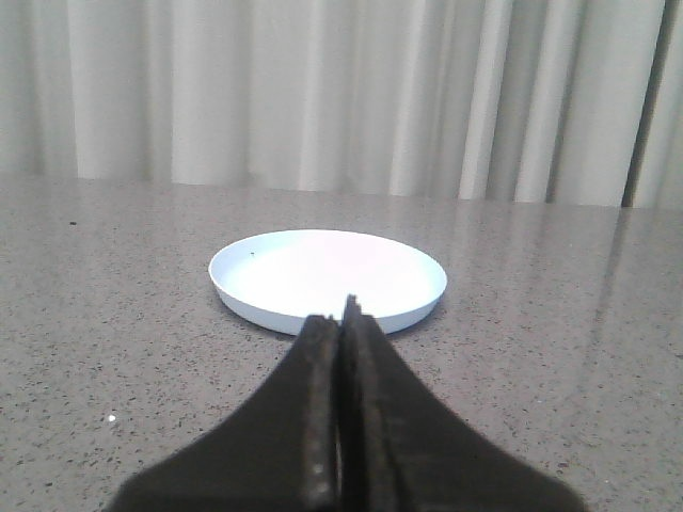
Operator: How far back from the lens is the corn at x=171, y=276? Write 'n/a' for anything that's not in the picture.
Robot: n/a
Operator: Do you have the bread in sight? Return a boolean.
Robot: False
